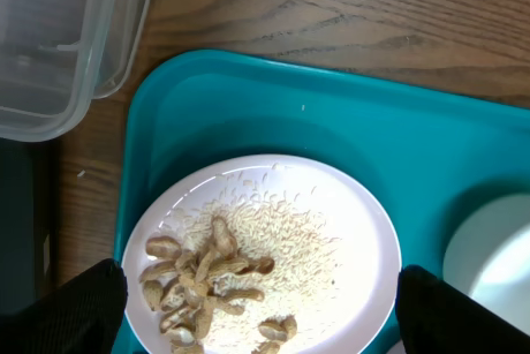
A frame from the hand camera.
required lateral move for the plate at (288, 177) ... right
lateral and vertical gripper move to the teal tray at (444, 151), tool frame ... 4.9 in right / 1.7 in down
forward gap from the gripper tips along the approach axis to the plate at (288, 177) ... 5.2 in
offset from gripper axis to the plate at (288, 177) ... 0.6 in right / 1.9 in down
